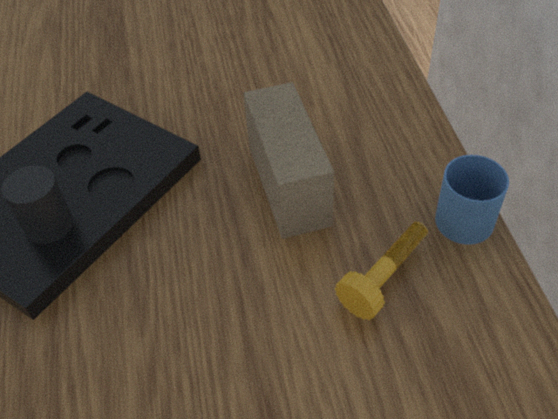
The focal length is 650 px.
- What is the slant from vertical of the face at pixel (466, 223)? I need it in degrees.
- around 1°
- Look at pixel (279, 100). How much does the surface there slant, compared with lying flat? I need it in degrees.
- around 0°
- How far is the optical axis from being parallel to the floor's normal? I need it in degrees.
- around 40°
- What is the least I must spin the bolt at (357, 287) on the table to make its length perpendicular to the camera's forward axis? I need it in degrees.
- around 49°
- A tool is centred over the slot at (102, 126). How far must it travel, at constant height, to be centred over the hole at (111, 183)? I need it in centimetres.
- around 7.9 centimetres
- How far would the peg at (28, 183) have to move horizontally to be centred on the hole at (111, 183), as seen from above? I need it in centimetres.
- around 6.4 centimetres
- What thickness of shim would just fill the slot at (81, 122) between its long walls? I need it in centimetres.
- around 1.0 centimetres
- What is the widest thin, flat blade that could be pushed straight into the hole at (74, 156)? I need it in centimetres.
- around 3.2 centimetres
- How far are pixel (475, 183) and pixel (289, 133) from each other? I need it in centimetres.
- around 17.2 centimetres
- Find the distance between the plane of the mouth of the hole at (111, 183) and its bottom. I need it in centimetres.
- around 0.5 centimetres
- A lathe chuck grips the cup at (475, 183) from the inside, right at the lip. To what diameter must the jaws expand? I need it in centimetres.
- around 5.0 centimetres
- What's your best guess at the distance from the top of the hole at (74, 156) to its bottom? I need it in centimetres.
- around 0.6 centimetres
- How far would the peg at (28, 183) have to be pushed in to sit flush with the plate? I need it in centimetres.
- around 5.2 centimetres
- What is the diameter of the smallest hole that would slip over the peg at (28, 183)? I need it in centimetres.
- around 4.1 centimetres
